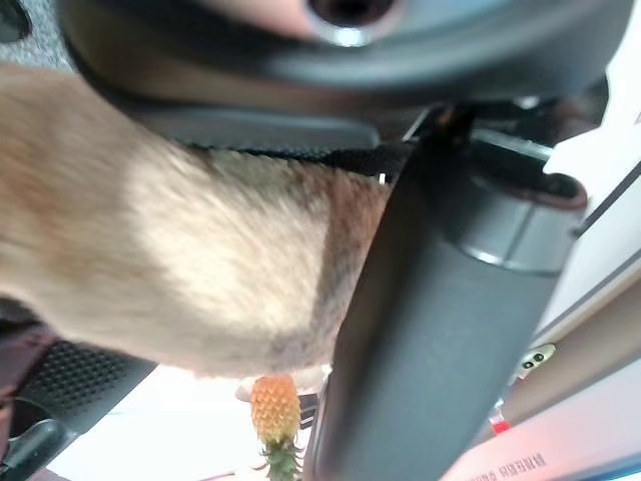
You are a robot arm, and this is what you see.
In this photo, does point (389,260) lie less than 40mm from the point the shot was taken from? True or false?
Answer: false
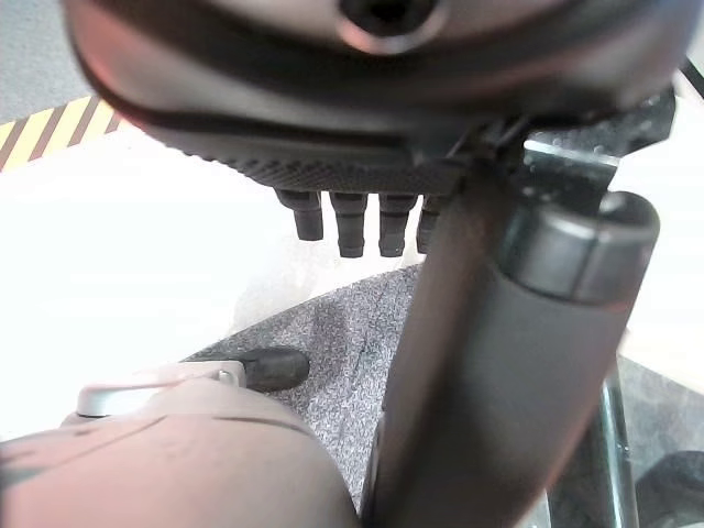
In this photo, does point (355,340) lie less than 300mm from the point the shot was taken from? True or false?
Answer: false
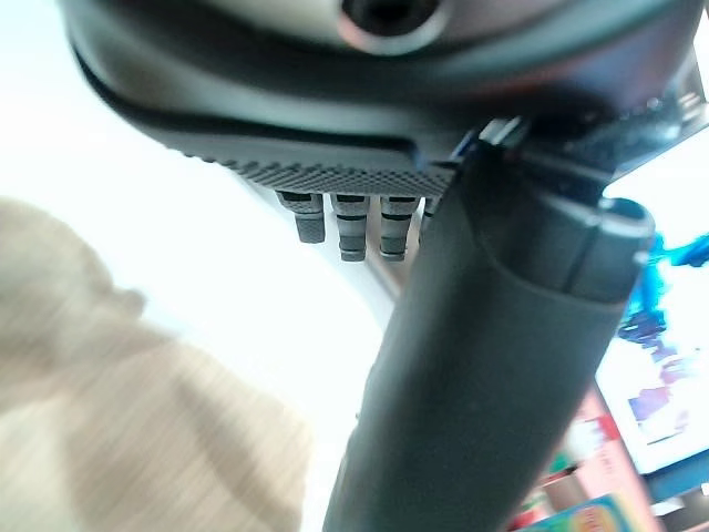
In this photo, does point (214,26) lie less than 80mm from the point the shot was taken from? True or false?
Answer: true
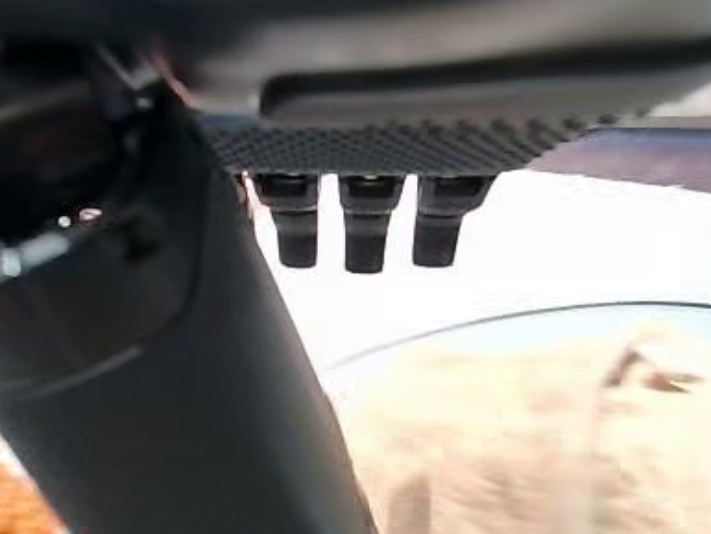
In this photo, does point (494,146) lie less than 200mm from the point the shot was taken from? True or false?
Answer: true
